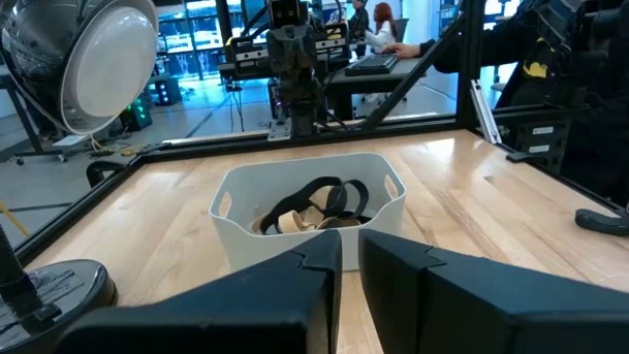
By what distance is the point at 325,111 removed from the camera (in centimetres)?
79.0

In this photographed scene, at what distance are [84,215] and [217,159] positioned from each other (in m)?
0.266

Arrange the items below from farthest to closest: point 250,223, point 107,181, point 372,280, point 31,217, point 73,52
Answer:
point 31,217 > point 107,181 > point 250,223 > point 73,52 > point 372,280

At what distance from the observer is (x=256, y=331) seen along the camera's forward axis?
0.035 meters

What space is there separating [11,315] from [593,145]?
1.044 m

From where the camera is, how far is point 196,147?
29.81 inches

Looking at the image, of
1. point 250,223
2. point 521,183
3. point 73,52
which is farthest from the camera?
point 521,183

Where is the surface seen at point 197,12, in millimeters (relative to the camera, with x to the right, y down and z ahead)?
(-1398, -1965, 4009)

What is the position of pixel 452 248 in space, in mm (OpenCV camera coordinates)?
(150, 77, 359)

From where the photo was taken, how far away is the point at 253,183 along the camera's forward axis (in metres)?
0.433

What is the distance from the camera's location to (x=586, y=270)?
1.009ft

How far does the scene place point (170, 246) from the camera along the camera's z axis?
0.425 metres

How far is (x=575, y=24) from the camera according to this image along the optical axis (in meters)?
0.628

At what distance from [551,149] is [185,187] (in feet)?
2.611

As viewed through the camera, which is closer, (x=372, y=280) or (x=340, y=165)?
(x=372, y=280)

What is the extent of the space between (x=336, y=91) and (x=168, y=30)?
147.66 inches

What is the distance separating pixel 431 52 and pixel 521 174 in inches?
12.85

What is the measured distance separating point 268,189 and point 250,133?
1.379 feet

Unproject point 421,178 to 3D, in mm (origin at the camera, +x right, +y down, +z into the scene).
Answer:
(171, 2, 533)

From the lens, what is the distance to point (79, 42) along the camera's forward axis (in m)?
0.235

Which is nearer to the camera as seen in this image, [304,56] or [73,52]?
[73,52]

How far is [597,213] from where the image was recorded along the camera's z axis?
14.54 inches
